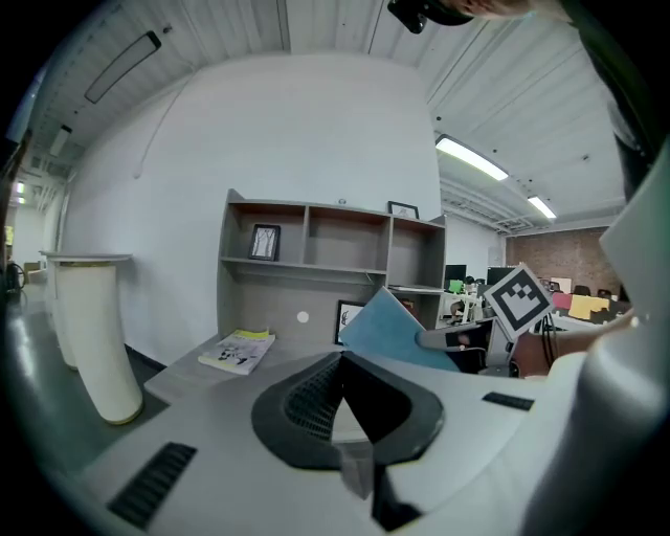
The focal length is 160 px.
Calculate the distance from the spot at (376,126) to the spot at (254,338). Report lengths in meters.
1.203 meters
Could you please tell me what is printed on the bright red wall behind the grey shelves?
The wall behind the shelves is white, not red.
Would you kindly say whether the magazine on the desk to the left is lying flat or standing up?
Lying flat
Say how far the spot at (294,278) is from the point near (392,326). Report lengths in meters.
0.488 meters
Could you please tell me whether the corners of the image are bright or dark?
The corners are dark, as the wide-angle view fades to black around the edges.
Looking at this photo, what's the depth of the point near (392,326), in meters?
0.257 meters
